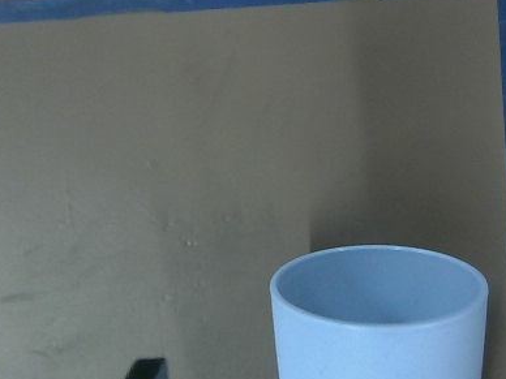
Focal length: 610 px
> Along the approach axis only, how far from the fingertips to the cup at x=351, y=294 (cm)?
The cup at x=351, y=294 is 9.6 centimeters ahead.
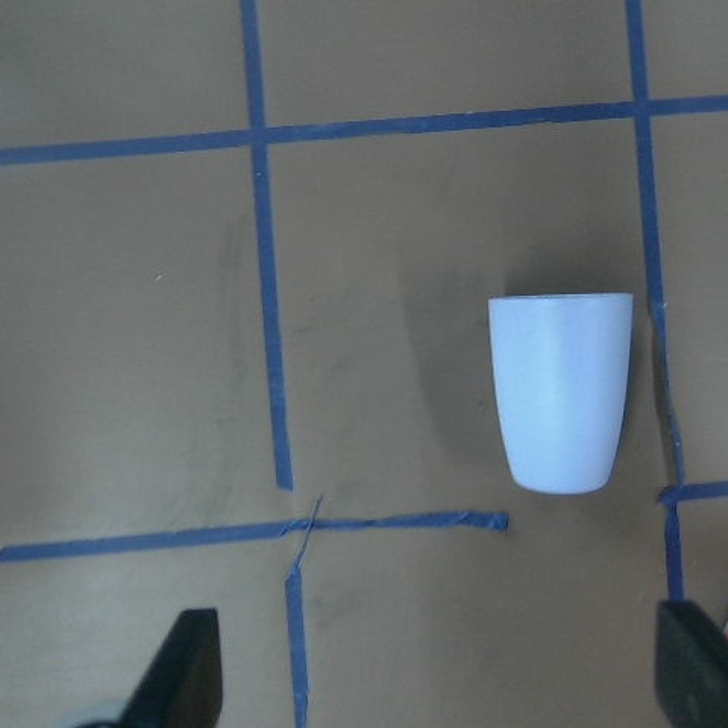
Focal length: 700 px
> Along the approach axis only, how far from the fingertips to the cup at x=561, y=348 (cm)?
The cup at x=561, y=348 is 21.2 centimeters ahead.
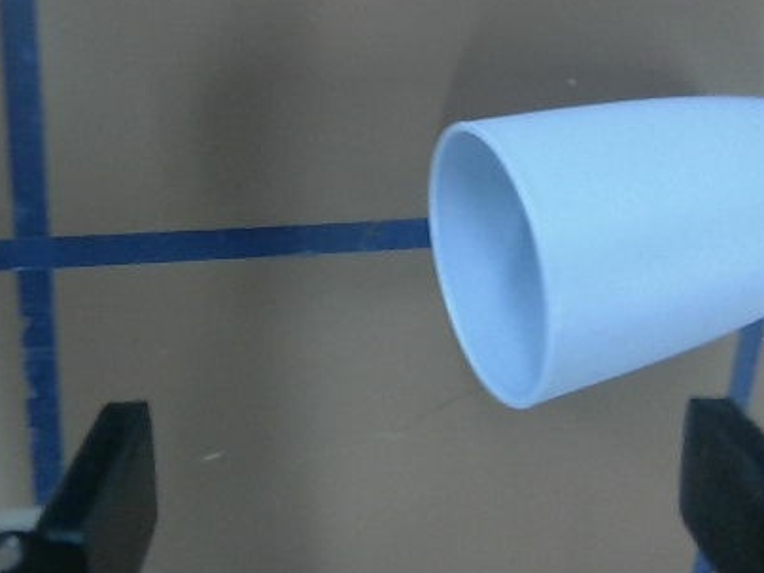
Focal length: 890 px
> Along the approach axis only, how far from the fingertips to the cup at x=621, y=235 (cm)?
The cup at x=621, y=235 is 6.4 centimeters ahead.
